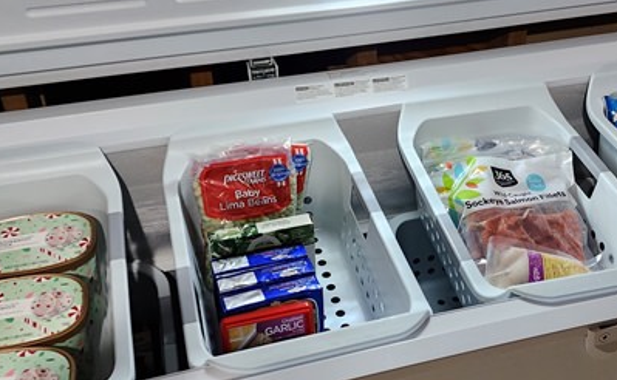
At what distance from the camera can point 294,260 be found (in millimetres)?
927

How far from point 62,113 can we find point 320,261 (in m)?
0.43

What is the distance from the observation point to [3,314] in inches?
32.5

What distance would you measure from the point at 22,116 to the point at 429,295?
2.16 ft

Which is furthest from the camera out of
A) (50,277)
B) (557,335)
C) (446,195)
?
(446,195)

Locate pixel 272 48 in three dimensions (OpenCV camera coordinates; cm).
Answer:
(-5, -20, 100)

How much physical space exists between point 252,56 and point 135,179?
25cm

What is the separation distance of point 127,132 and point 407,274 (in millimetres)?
449

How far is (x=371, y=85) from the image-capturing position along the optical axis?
105 cm

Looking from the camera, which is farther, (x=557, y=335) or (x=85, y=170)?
(x=85, y=170)

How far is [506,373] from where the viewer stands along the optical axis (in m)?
0.74

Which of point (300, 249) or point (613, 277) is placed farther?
point (300, 249)

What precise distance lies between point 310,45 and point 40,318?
0.51 metres

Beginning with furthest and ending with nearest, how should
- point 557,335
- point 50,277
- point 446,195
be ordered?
point 446,195 → point 50,277 → point 557,335

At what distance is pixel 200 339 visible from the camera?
0.74 metres

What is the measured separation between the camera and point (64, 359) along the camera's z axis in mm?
771

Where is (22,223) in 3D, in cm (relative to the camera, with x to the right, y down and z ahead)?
(-38, 4, 94)

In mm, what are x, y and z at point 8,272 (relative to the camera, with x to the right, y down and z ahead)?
(-369, 102, 885)

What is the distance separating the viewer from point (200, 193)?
98cm

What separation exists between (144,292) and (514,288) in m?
0.58

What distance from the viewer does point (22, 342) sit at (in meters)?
0.80

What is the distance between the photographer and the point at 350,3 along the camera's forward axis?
38.1 inches

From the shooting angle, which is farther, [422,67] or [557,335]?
[422,67]
